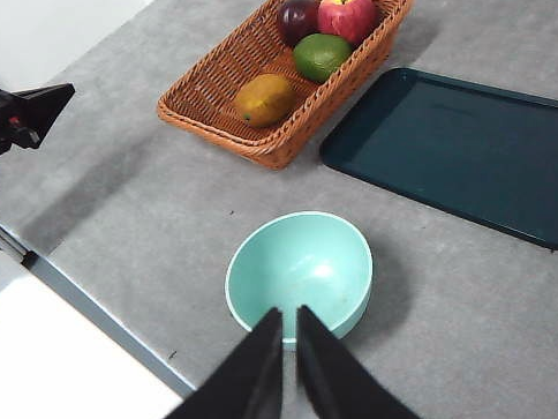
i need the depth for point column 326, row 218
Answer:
About 43.9cm.
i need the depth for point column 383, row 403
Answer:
About 8.0cm.
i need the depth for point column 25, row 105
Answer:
About 52.3cm.
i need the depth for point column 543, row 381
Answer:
About 36.2cm.
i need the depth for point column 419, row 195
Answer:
About 48.7cm.
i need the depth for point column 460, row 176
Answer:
About 48.9cm.
